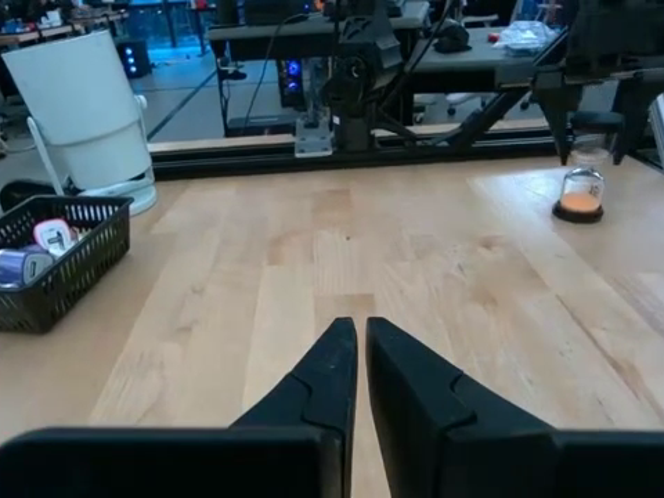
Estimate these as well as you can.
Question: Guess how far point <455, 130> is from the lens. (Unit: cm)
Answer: 60.9 centimetres

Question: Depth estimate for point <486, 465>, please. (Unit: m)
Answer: 0.048 metres

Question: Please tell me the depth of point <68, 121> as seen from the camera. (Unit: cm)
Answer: 43.2 centimetres

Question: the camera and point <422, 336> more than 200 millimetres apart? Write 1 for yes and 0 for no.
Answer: 1

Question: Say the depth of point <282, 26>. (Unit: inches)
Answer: 36.0 inches

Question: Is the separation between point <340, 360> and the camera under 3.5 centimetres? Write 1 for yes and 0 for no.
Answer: 0

